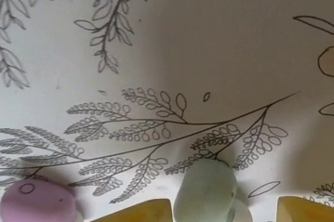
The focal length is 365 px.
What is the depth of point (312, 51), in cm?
7.9
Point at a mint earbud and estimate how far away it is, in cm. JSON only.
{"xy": [205, 193], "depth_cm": 9.0}
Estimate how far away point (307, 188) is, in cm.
9.9
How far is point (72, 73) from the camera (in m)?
0.092
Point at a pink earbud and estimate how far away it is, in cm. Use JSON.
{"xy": [38, 206], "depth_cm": 10.5}
